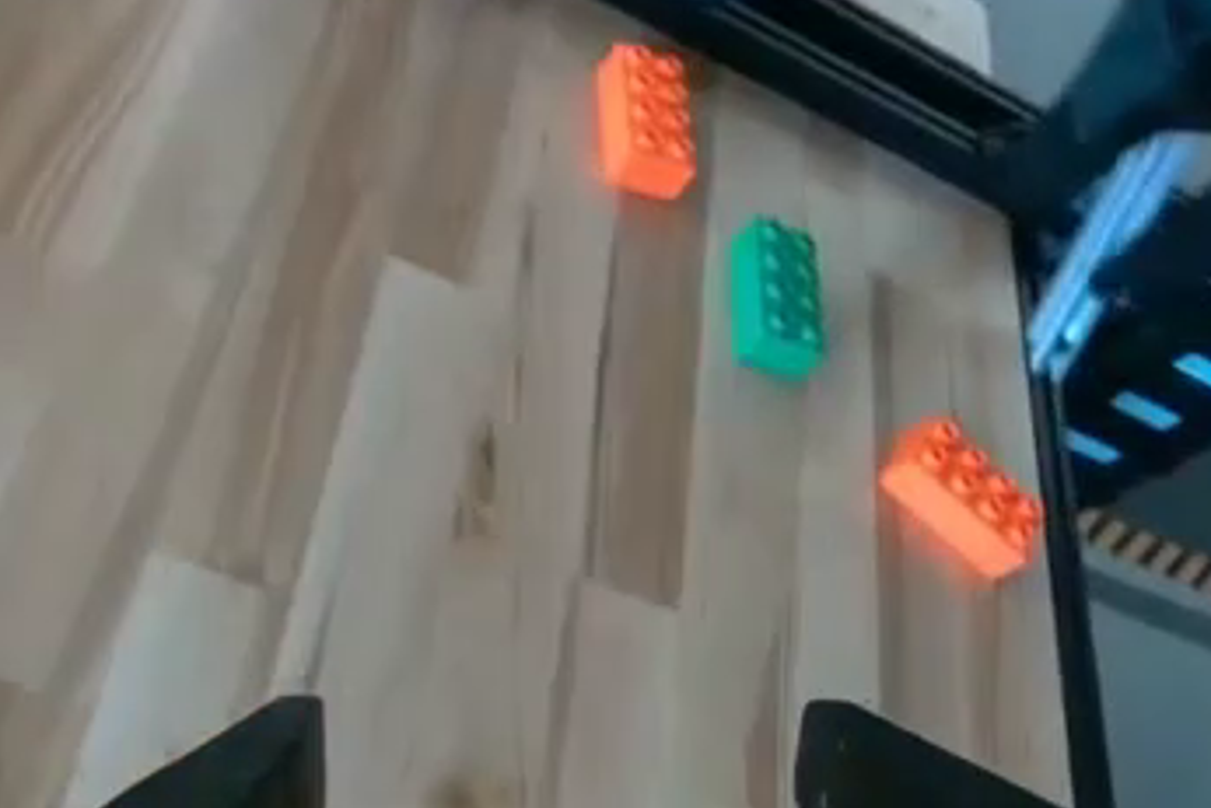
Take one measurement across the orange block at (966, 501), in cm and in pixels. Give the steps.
Physical size ≈ 7.0 cm
Edge pixels: (900, 440), (1028, 558)
Apparent size = √((1028 - 900)² + (558 - 440)²) = 174 px
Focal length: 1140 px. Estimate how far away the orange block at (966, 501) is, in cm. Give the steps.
Distance = focal length × physical size / apparent size = 1140 × 7.0 / 174 = 45.9 cm
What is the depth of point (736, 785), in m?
0.378
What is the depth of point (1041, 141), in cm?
56.6
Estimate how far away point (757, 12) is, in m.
0.541
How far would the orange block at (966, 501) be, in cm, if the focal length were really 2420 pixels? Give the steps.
Distance = focal length × physical size / apparent size = 2420 × 7.0 / 174 = 97.4 cm
